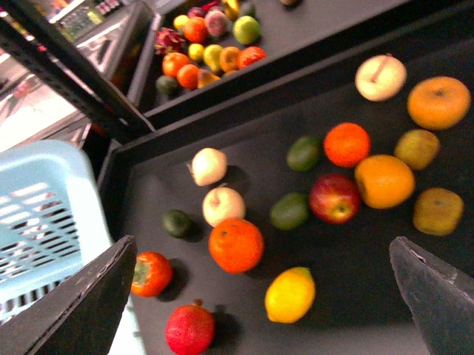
Question: With image x growing to the right, if the target is the persimmon and the gripper is at the lemon, is the error (target x minus gripper x) positive or negative?
Answer: negative

Question: If the lemon were turned to face the persimmon, would it be facing to the right or left in the photo?
Answer: left

Question: If the image were mirrored left-to-right, which side would the black shelf deck be on relative to the pomegranate, left or right?
Answer: left

Question: If a strip of tape covers one side edge of the picture far enough to hide the black shelf deck but not the pomegranate, which edge is it on: right or left?
Answer: right

Question: With col = int(2 * x / width), which index would the red apple get, column 0 or column 1?
Answer: column 1

